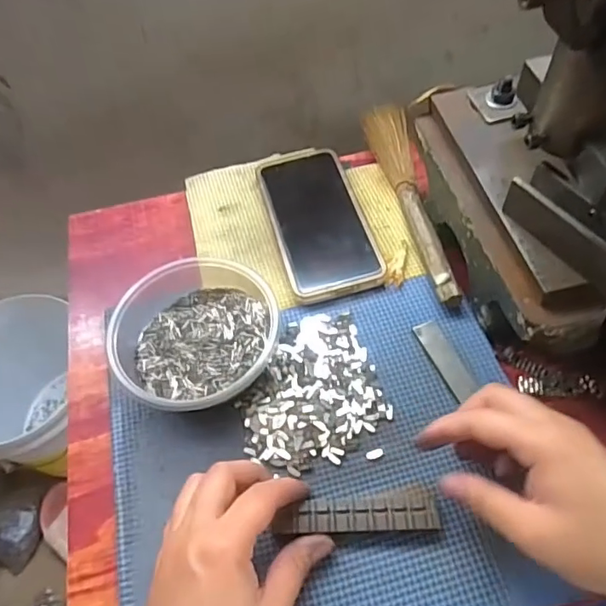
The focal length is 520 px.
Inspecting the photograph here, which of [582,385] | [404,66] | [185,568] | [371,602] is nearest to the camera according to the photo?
[185,568]

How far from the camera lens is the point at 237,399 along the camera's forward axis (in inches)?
14.44

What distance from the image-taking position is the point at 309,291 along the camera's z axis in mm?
401

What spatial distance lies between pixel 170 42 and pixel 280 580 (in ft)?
1.726

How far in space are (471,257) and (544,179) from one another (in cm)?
7.0

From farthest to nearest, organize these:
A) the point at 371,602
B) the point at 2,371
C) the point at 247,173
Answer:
the point at 2,371 > the point at 247,173 > the point at 371,602

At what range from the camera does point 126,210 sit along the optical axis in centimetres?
49.8

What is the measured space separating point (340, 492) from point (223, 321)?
0.462 ft

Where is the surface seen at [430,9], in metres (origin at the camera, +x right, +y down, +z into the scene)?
(0.135, -0.310, 0.554)

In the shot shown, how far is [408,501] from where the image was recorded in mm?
314

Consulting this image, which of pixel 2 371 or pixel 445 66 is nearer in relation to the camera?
pixel 445 66

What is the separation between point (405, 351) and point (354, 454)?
8.5 centimetres

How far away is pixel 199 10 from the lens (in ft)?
1.752

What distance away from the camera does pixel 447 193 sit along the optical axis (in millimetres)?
389

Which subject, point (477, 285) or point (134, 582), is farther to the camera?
point (477, 285)

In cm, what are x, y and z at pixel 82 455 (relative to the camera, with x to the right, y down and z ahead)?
(-15.3, 10.6, 36.2)

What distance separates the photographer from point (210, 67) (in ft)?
1.939

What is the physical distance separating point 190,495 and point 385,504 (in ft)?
0.377

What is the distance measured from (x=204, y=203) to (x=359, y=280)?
16.9 cm

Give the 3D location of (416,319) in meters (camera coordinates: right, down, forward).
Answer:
(0.085, 0.012, 0.392)

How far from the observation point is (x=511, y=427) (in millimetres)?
272

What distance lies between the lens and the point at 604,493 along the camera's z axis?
24.4 centimetres

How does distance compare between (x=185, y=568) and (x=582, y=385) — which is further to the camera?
(x=582, y=385)
